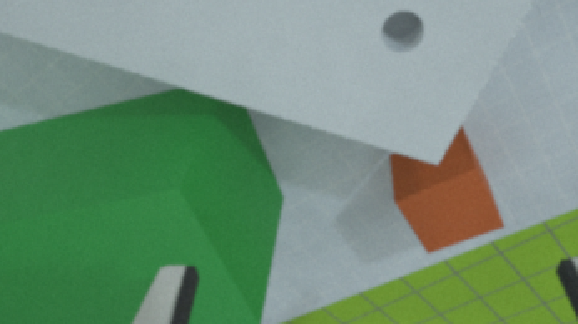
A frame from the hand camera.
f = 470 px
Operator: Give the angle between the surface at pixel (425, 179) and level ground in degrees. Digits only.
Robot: 89
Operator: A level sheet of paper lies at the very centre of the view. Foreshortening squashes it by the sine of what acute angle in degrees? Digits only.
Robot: 54
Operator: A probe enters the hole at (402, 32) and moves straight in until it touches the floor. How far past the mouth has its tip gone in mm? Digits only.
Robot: 10
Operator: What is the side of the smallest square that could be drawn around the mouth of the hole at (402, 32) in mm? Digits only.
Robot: 11
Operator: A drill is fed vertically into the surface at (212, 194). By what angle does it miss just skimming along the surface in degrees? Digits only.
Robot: 0
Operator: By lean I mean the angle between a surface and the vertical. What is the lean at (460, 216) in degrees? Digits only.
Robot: 90
